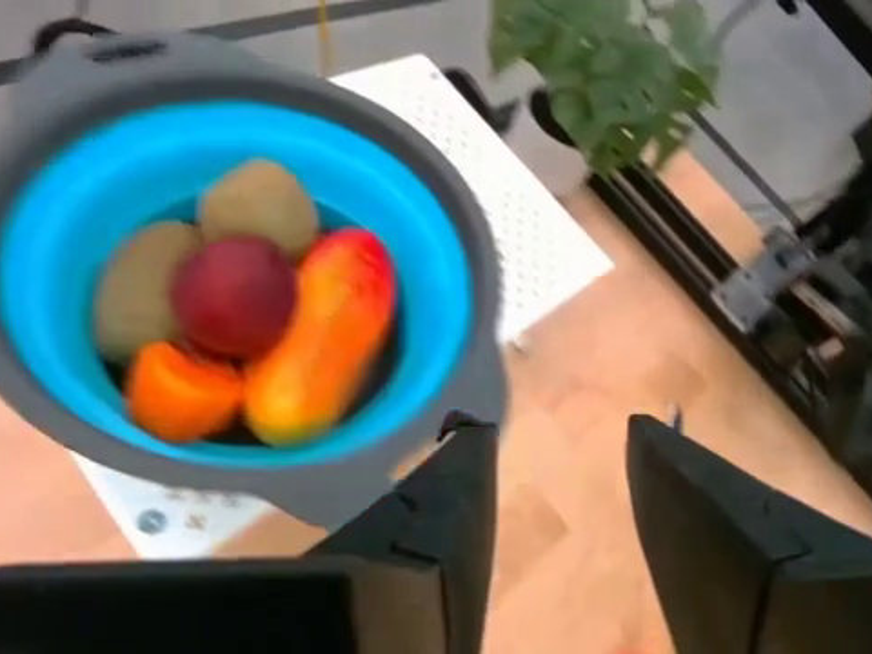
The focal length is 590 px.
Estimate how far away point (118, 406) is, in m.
0.220
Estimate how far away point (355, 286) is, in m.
0.270
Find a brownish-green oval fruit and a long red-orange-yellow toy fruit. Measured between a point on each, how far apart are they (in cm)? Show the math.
Brownish-green oval fruit: pixel (255, 206), depth ≈ 25.5 cm
Long red-orange-yellow toy fruit: pixel (304, 380), depth ≈ 23.9 cm
Gap across the image ≈ 7.9 cm
Depth gap = 25.5 − 23.9 = 1.6 cm
Straight-line distance = √(gap across the image² + depth gap²) = √(7.9² + 1.6²) = 8.1 cm
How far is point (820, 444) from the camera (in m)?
0.599
